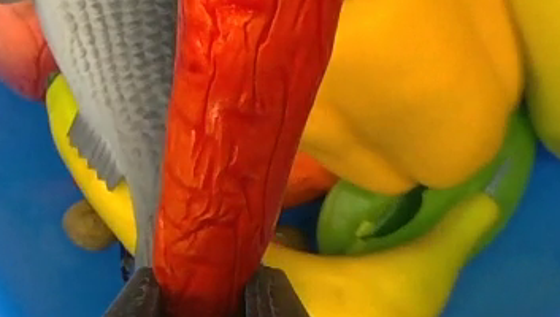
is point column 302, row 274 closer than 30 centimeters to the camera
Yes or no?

Yes

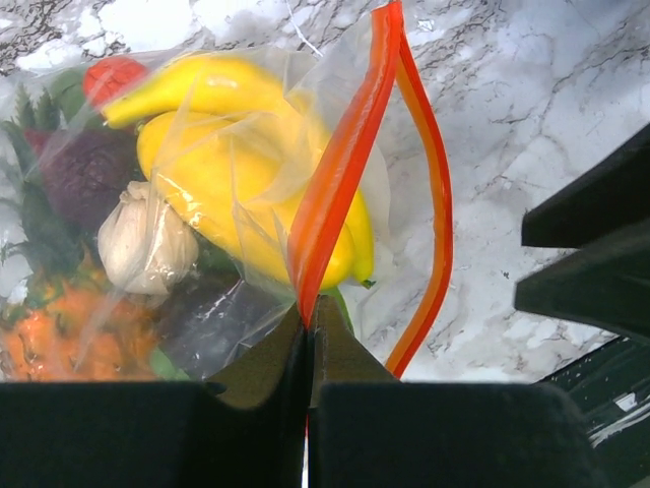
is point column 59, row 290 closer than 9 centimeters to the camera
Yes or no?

No

